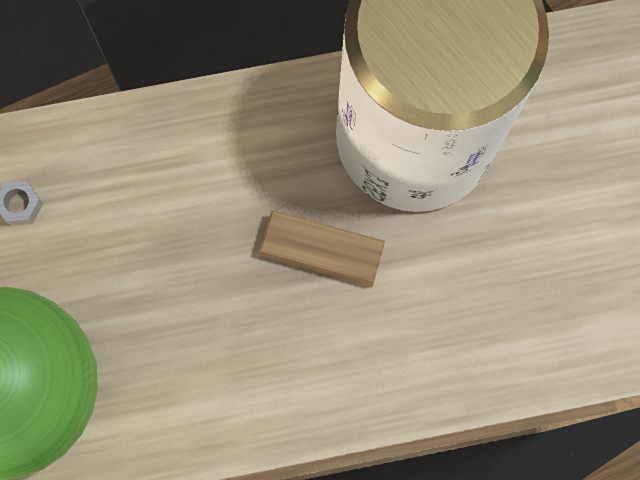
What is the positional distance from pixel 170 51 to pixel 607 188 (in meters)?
0.431

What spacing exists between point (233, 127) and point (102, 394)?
0.122 meters

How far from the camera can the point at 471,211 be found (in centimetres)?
49.7

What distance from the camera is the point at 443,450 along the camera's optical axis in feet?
3.588

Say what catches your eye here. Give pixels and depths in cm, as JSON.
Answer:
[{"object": "block", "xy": [322, 248], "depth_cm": 48.0}, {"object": "can", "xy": [433, 93], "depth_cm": 37.9}]

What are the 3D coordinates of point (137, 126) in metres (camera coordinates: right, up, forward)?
(-0.076, 0.047, 0.503)

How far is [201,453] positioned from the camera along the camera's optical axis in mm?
476

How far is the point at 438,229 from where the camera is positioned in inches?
19.50

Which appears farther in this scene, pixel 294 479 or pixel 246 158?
pixel 294 479

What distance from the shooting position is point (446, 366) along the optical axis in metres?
0.484

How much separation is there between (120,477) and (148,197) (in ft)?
0.373

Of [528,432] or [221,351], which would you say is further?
[528,432]

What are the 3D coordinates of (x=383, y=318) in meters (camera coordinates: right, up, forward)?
(0.026, -0.032, 0.488)

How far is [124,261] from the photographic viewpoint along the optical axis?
1.612 feet

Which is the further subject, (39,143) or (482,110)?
(39,143)

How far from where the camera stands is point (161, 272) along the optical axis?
1.609ft

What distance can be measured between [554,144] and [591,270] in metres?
0.055

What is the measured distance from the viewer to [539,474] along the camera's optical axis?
3.631 ft
